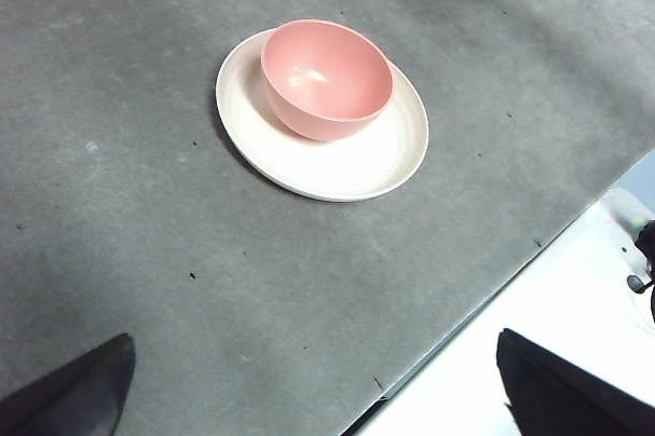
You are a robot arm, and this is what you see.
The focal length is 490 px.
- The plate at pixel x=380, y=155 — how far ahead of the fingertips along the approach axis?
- 35.1 cm along the approach axis.
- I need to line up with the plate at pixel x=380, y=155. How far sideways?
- Estimate: 5.8 cm to the right.
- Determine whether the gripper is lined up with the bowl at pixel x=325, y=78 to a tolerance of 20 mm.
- no
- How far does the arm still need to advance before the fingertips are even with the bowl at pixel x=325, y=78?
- The bowl at pixel x=325, y=78: 40.0 cm.
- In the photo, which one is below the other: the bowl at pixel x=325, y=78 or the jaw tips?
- In the photo, the jaw tips are below the bowl at pixel x=325, y=78.
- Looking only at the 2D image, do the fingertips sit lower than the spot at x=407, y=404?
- No.
